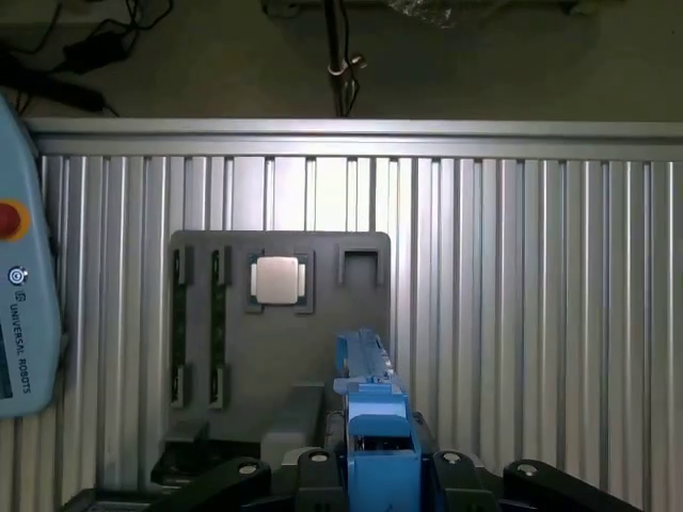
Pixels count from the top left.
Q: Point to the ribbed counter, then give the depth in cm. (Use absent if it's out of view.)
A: 512,300, 39.3 centimetres
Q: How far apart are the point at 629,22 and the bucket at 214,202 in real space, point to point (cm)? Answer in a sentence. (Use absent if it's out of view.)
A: absent
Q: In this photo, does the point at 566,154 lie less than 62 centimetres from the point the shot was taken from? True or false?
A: True.
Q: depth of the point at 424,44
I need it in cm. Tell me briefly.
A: Close to 121.7 centimetres.
